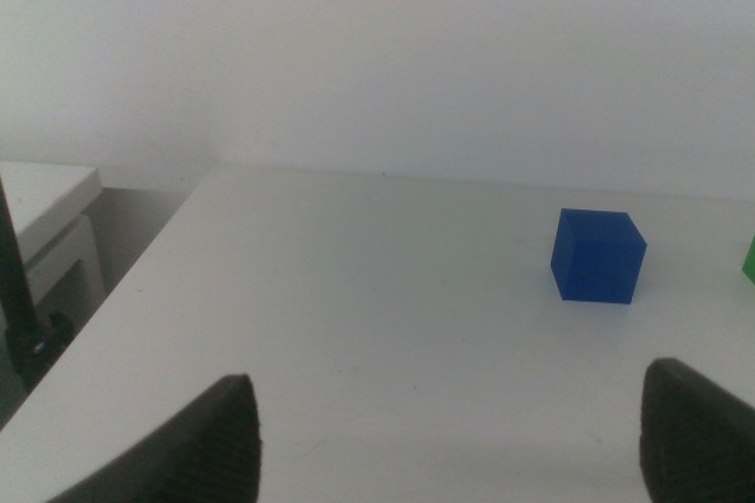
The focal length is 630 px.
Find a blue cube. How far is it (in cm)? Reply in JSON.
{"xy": [600, 243], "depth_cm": 43.8}
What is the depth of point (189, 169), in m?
0.658
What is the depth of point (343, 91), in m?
0.613
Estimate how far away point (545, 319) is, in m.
0.444
